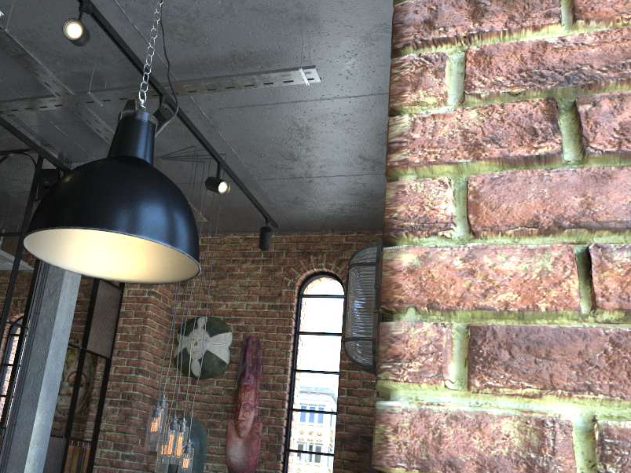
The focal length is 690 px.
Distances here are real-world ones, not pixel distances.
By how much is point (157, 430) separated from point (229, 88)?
1.96m

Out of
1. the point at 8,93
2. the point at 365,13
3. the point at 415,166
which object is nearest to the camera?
the point at 415,166

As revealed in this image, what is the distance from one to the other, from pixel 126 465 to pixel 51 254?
3631mm

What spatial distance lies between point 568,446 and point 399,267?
0.19 meters

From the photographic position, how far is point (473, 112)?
0.64 metres

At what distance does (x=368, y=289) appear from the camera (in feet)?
2.47

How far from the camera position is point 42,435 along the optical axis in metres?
4.34

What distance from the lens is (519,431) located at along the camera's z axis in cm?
54

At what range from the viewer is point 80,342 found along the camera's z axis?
604 cm

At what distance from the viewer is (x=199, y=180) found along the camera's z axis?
5.06 m

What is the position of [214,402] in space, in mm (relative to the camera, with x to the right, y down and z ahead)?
(-816, 1356, 5609)

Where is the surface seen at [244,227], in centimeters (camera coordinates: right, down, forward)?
(-61, -8, 596)

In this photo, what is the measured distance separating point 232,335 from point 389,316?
5.17 meters

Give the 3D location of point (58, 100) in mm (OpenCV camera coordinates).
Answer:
(-1454, -770, 3778)

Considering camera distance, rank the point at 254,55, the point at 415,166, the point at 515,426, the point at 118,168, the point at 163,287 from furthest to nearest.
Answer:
the point at 163,287
the point at 254,55
the point at 118,168
the point at 415,166
the point at 515,426

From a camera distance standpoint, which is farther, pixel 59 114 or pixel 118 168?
pixel 59 114

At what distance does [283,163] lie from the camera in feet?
15.4

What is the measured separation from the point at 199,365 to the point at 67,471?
129 centimetres

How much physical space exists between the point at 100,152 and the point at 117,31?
1.49m

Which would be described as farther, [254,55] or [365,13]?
[254,55]

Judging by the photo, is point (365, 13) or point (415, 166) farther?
point (365, 13)

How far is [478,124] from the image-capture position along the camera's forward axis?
2.10 ft

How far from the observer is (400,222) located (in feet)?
2.06
